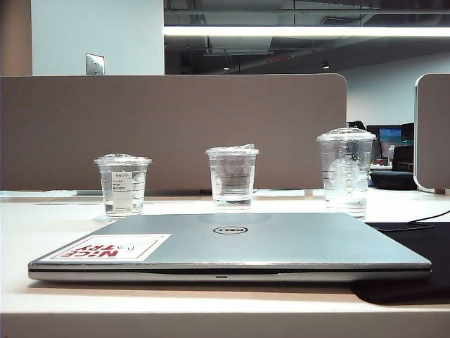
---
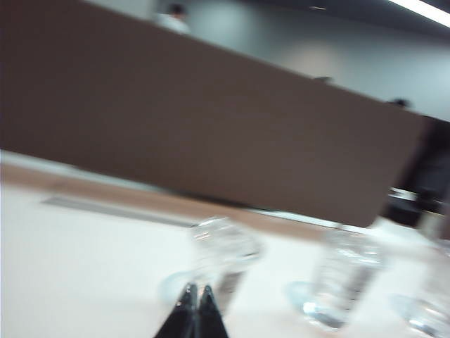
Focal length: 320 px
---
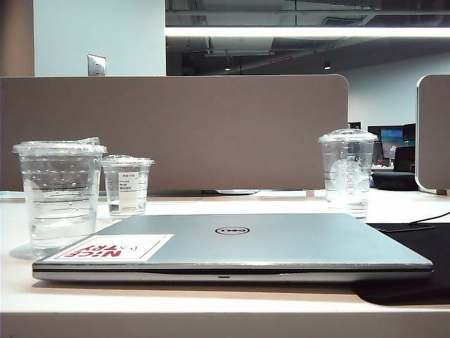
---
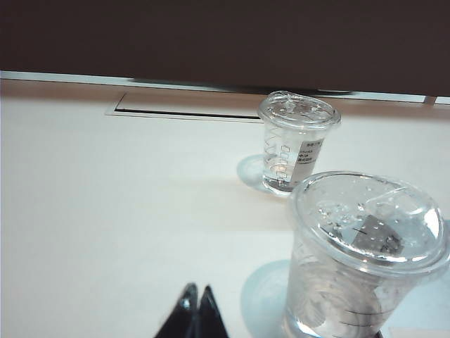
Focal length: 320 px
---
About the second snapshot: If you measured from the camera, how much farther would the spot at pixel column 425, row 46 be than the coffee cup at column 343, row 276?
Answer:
roughly 115.1 in
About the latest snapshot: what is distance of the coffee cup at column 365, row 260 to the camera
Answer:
roughly 6.6 in
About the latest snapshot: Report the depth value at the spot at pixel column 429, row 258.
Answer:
roughly 6.7 in
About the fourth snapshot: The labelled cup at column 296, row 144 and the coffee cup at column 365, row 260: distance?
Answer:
roughly 8.4 in
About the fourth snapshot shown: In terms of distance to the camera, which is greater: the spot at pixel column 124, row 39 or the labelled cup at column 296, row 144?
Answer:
the spot at pixel column 124, row 39
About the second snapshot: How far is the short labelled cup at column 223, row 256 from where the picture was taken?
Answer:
roughly 15.2 in
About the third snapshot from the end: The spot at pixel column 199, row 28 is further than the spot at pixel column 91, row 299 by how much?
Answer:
roughly 127.2 in
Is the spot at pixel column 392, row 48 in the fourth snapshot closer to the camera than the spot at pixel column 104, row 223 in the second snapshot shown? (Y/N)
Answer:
N
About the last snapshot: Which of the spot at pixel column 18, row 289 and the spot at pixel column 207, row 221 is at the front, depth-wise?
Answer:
the spot at pixel column 18, row 289
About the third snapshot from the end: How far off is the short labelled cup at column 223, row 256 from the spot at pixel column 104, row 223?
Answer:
roughly 11.5 in
